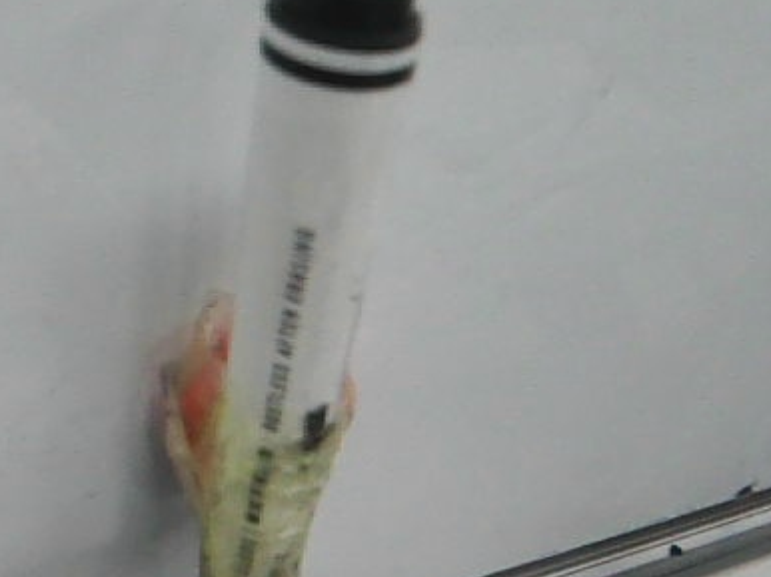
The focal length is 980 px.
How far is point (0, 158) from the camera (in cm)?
11.4
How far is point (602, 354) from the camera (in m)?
0.185
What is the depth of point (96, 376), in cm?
14.2
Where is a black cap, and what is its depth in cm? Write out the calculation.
Position in the image: (342, 2)
Edge pixels: (268, 3), (412, 3)
Span in the image = 412 - 268 = 144 px
Actual span ≈ 1.4 cm
Depth = focal length · actual span / span in the image = 980 · 1.4 / 144 = 9.5 cm
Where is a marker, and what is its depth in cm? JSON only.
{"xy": [262, 392], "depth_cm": 12.3}
